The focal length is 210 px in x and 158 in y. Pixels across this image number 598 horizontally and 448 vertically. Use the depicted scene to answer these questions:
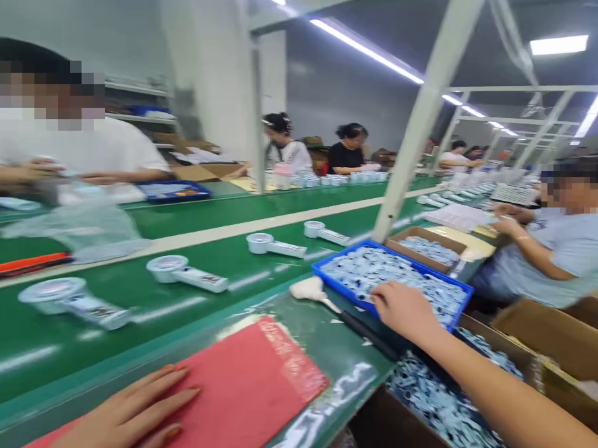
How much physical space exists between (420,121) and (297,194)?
0.93 m

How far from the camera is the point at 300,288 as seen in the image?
0.46m

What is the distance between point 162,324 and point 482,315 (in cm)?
129.0

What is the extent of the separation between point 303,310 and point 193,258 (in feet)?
1.20

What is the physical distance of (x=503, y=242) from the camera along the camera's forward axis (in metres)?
0.86

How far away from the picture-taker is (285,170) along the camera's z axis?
1242 millimetres

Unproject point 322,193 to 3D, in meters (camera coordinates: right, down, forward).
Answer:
(0.170, -0.273, 1.463)

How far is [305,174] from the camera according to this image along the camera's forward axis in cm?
130.4

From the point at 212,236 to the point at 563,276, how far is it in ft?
3.81

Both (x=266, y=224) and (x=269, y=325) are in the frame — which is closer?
(x=269, y=325)

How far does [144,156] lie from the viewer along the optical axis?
1.15 meters

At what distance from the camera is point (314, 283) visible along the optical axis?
467 millimetres

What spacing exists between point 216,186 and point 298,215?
0.58 meters

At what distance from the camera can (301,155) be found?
1.75 m

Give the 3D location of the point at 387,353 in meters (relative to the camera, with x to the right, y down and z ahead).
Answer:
(0.149, 0.294, 0.332)

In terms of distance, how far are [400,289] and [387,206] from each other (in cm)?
31.0

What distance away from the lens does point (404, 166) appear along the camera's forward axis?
18.79 inches

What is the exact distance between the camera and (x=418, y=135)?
0.43 m

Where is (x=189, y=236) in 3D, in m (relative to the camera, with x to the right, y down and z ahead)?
(-0.294, 0.049, 0.686)
